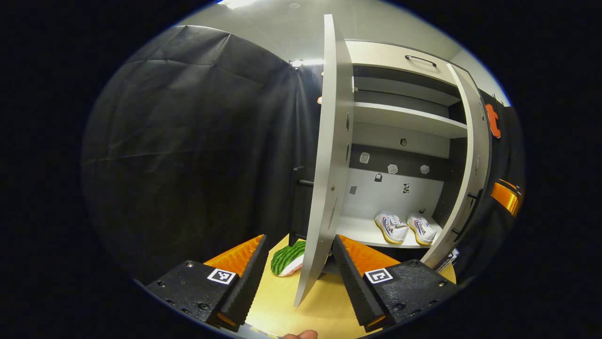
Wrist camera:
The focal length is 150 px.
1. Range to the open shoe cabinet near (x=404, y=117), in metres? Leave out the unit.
0.364
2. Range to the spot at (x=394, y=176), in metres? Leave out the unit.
0.577
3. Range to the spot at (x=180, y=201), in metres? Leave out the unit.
0.400
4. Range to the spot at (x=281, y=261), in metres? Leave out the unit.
0.509
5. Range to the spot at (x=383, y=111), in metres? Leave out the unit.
0.365
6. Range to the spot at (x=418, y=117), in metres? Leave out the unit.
0.317
